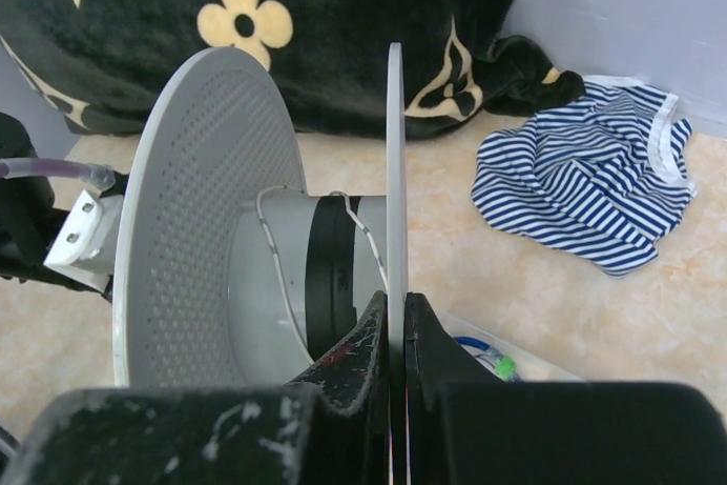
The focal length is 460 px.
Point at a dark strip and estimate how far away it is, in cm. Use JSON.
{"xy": [331, 314], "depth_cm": 16.0}
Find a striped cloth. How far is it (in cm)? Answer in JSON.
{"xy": [584, 187], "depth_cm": 48.3}
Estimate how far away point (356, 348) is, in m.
0.093
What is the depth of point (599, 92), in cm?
55.9
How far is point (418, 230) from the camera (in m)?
0.559
